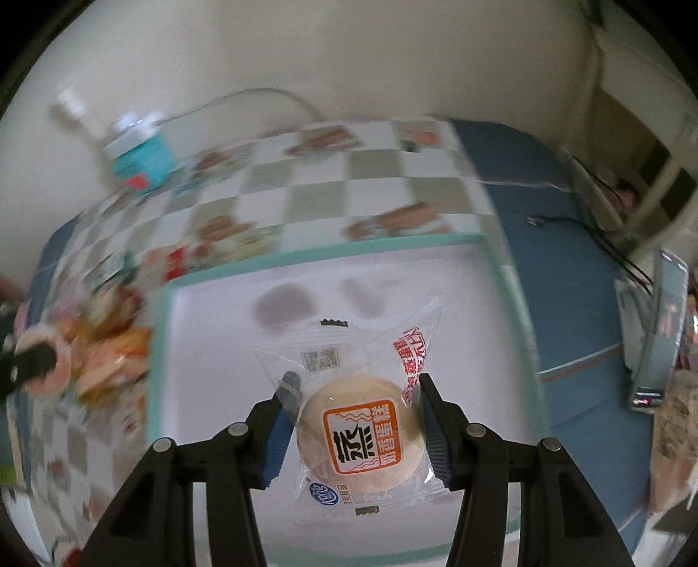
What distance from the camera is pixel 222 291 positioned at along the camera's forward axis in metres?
0.225

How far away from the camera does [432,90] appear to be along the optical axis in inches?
11.51

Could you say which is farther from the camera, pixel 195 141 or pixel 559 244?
pixel 195 141

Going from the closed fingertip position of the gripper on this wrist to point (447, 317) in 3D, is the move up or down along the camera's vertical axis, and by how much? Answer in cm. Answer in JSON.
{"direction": "up", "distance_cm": 2.8}

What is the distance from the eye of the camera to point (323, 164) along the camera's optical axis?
0.292 metres

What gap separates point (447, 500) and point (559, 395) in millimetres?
125

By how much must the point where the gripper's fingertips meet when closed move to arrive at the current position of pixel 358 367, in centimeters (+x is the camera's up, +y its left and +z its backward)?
(1.6, -0.1, 4.0)

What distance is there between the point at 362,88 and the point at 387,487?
0.440 metres

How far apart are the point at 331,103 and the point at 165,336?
378 millimetres

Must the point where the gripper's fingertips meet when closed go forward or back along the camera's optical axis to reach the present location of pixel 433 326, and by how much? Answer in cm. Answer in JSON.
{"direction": "forward", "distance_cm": 6.6}

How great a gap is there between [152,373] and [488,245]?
0.977 ft

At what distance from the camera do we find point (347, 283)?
0.220 m

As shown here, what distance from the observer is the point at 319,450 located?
81mm

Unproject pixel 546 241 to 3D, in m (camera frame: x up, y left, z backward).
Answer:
(0.070, -0.207, -0.227)

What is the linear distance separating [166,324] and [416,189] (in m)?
0.282

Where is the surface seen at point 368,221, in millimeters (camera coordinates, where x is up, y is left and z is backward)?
(81, -15, -247)

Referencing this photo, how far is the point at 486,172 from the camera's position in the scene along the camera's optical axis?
27.2 centimetres

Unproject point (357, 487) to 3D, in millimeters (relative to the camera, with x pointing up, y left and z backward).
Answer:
(-64, -1, -79)

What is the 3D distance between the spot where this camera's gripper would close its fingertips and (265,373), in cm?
9.6

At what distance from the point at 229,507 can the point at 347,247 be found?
19.0 centimetres

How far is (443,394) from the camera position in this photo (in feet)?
0.583

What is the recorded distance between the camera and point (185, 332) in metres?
0.212

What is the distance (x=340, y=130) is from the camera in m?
0.316

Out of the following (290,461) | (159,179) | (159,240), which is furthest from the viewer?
(159,179)

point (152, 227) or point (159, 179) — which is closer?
point (152, 227)

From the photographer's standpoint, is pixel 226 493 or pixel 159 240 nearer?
pixel 226 493

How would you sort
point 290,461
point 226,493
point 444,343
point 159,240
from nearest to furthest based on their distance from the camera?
1. point 226,493
2. point 290,461
3. point 444,343
4. point 159,240
